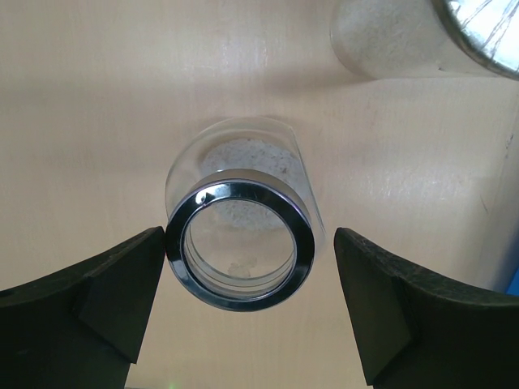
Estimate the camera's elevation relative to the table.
23cm
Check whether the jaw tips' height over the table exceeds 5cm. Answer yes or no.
Yes
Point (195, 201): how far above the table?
11cm
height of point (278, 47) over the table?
0cm
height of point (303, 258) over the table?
11cm
